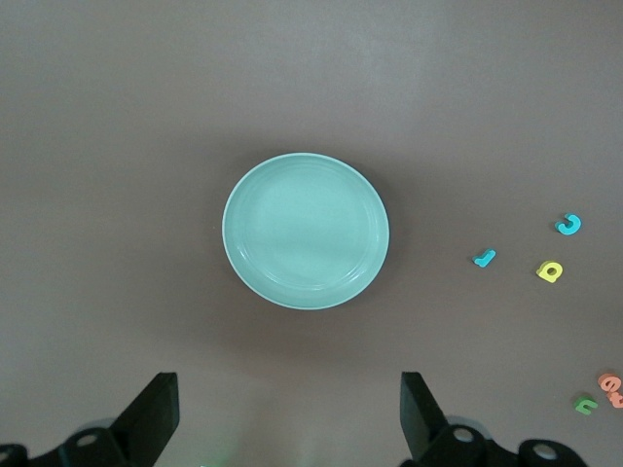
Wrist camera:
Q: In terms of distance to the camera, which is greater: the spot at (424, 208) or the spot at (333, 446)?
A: The spot at (333, 446)
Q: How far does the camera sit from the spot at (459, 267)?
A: 471 mm
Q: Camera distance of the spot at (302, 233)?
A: 464 mm
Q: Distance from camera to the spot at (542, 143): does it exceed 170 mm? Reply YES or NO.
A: YES
